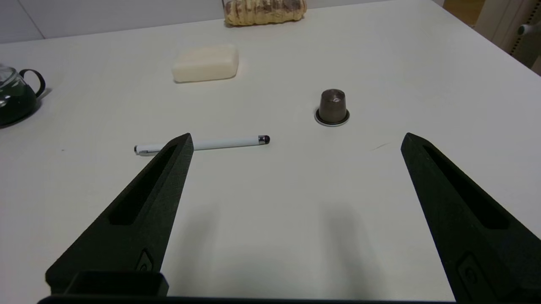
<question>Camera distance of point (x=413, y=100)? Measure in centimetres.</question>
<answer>30.5 cm</answer>
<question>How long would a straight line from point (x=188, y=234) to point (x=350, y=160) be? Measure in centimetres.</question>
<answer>15.2 cm</answer>
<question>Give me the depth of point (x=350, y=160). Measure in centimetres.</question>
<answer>25.0 cm</answer>
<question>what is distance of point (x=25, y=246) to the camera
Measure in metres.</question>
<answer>0.219 m</answer>
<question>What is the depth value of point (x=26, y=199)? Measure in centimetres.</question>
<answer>25.6 cm</answer>
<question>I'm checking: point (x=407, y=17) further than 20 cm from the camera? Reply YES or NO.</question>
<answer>YES</answer>
